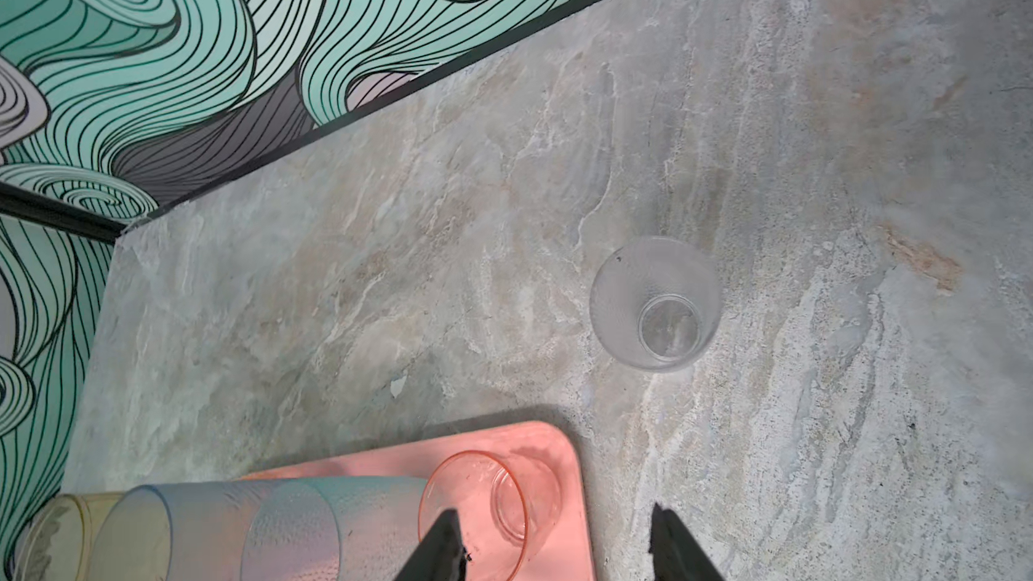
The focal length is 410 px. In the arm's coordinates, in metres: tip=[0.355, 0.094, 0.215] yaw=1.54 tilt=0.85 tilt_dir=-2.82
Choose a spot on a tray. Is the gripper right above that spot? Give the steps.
Tray: at (563, 453)
Where the gripper would land: (660, 474)
Error right in the picture ≈ -0.068 m
Error up in the picture ≈ 0.011 m
Picture right, in the arm's axes = (cos(yaw), sin(yaw)) = (cos(1.54), sin(1.54)) = (0.031, 1.000)
Picture up, in the arm's axes = (-sin(yaw), cos(yaw)) = (-1.000, 0.031)
Move = error right × picture right + error up × picture up = -0.068 × (0.031, 1.000) + 0.011 × (-1.000, 0.031) = (-0.013, -0.068) m
Goal = tip + move = (0.355, 0.094) + (-0.013, -0.068) = (0.342, 0.026) m
Distance to move = √((-0.013)² + (-0.068)²) = 0.069 m
Lined up (within 0.02 m)? 0.069 ≥ 0.02, so no
